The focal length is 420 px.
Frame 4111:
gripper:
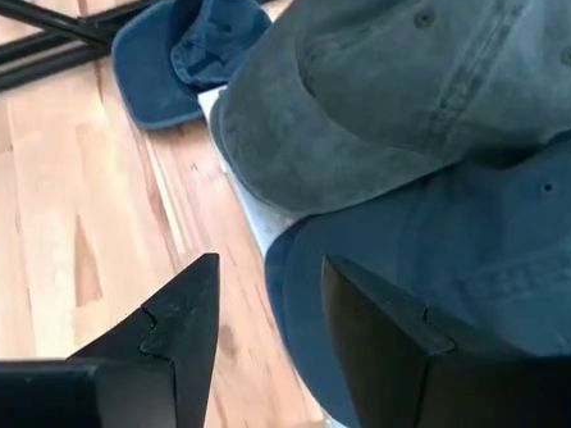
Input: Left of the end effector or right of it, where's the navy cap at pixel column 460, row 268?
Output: right
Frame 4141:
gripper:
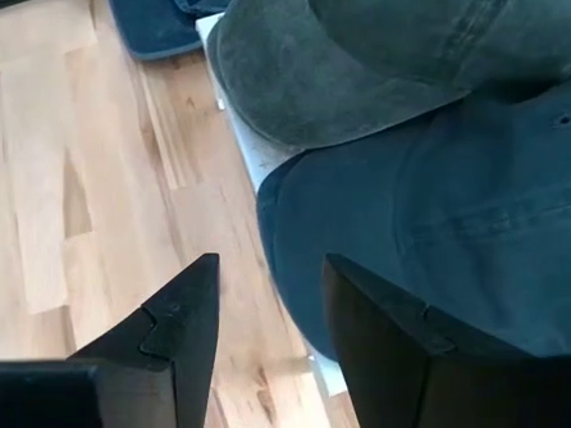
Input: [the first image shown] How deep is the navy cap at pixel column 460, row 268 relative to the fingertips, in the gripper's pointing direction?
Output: 82 millimetres
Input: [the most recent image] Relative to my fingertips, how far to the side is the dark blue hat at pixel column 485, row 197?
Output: right by 102 millimetres
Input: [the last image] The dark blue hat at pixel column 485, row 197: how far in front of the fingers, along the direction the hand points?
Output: 79 millimetres
